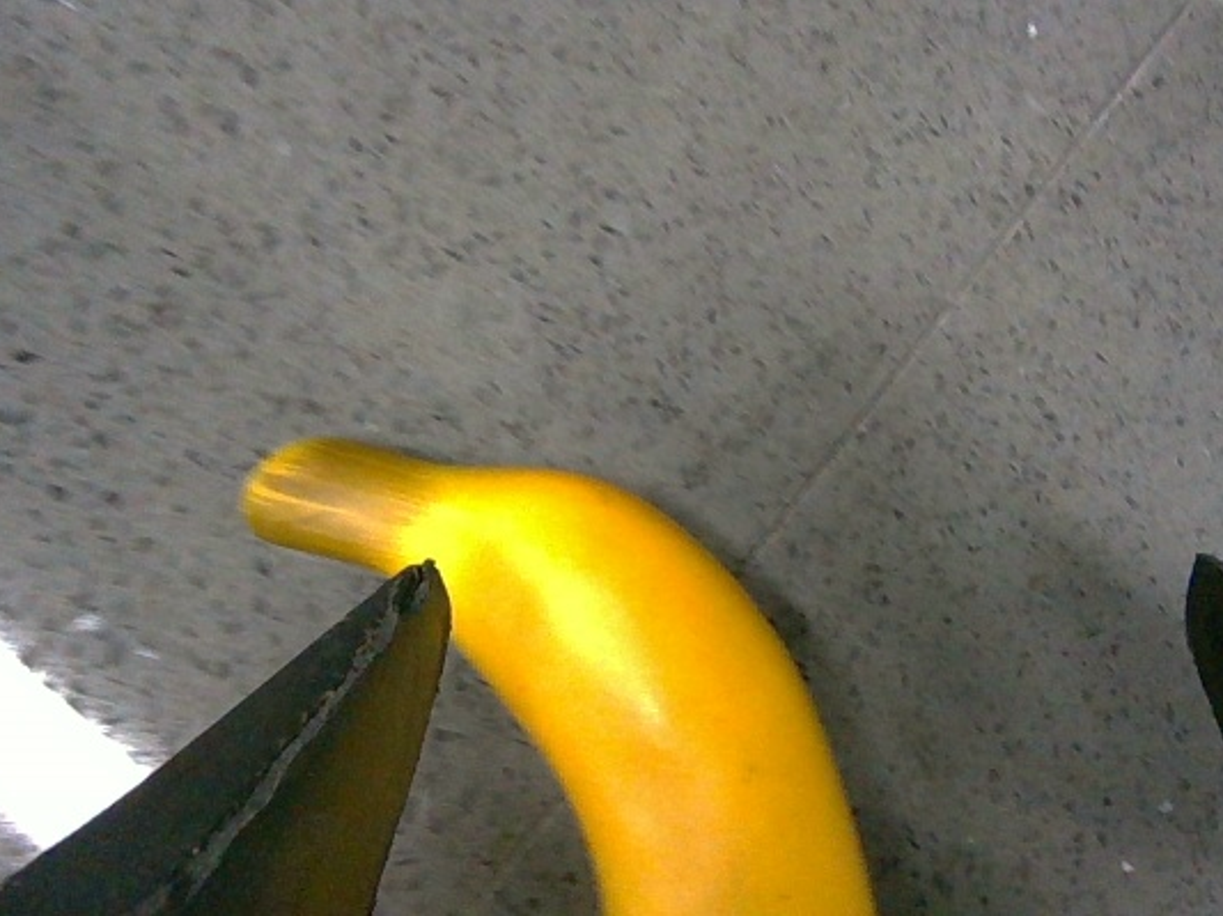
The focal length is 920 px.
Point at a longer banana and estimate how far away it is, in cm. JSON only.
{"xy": [629, 653], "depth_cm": 12.2}
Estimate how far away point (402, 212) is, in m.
0.17
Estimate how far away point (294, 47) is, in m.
0.17
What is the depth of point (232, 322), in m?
0.15
